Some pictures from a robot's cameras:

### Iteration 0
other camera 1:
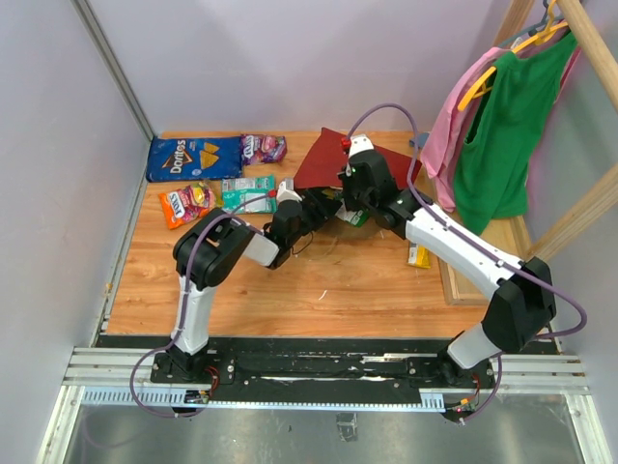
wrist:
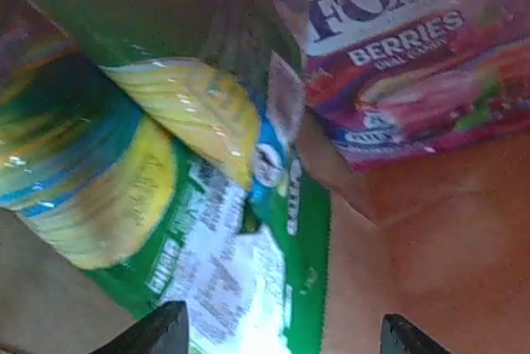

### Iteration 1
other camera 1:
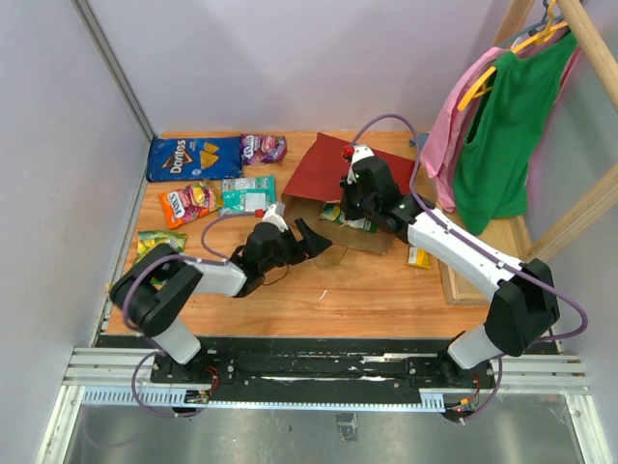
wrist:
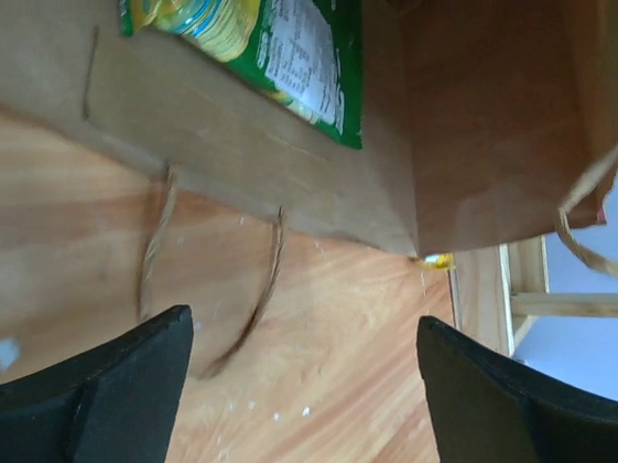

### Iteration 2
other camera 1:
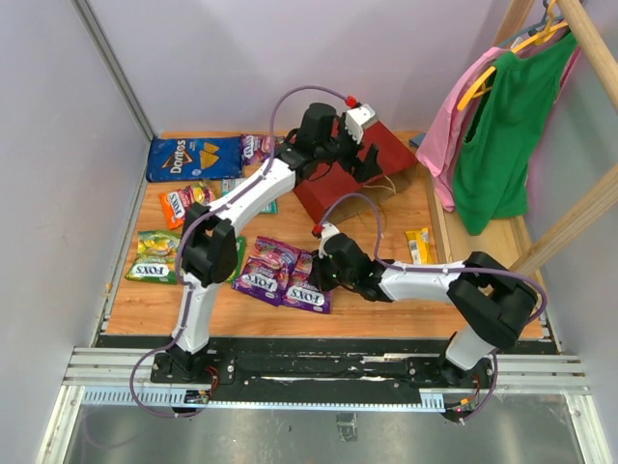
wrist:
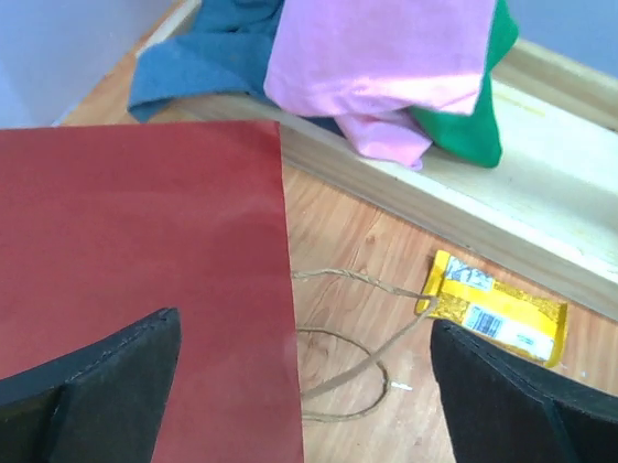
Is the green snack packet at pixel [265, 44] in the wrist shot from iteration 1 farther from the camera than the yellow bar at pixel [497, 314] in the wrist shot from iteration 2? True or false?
false
